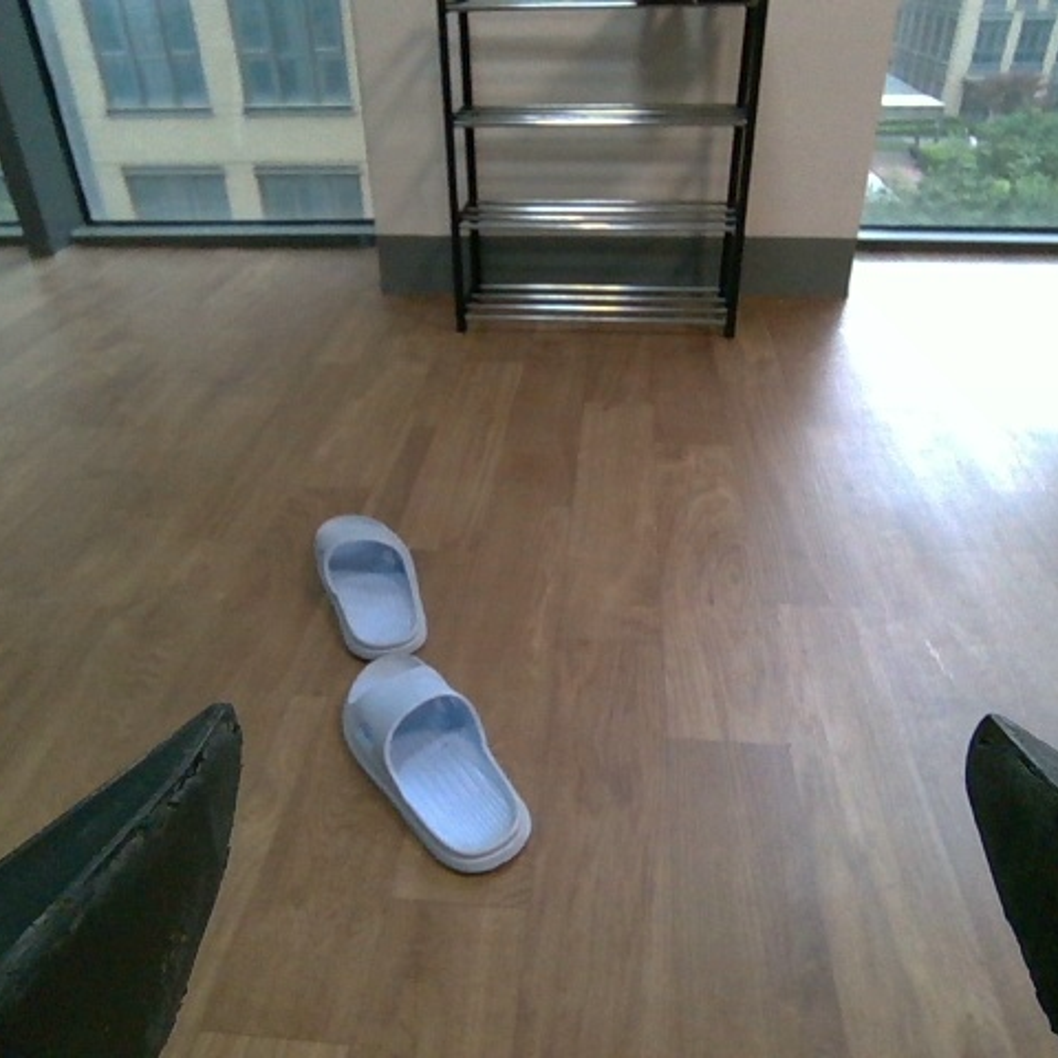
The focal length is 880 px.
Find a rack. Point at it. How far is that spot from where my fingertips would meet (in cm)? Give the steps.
Where the fingertips would meet: at (602, 736), depth ≈ 10.0 cm
Rack: at (706, 303), depth ≈ 172.0 cm
Forward = object depth − fingertip depth = 172.0 − 10.0 = 162.0 cm
Right of the fingertips ≈ 33.0 cm
Down from the fingertips ≈ -48.6 cm
Straight-line distance = √(forward² + right² + down²) = √(162.0² + 33.0² + (-48.6)²) = 172.3 cm
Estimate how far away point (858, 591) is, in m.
0.96
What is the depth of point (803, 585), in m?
0.97
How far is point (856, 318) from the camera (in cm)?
167.6
